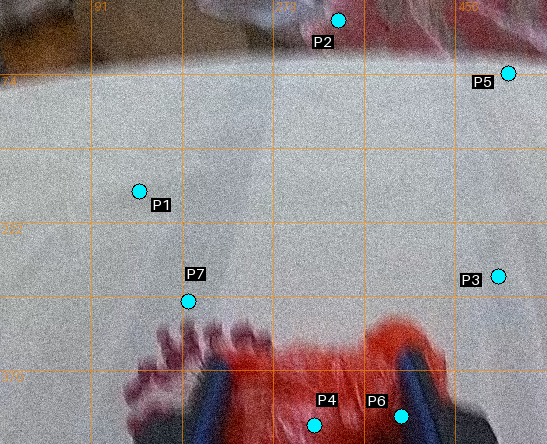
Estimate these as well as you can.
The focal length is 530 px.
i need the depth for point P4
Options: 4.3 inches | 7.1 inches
4.3 inches
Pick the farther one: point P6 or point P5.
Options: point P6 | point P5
point P5
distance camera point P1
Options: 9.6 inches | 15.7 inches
9.6 inches
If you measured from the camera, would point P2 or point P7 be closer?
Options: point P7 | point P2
point P7
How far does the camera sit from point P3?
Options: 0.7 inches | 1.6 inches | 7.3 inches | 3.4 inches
7.3 inches
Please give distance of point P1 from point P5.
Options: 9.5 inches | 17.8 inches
9.5 inches
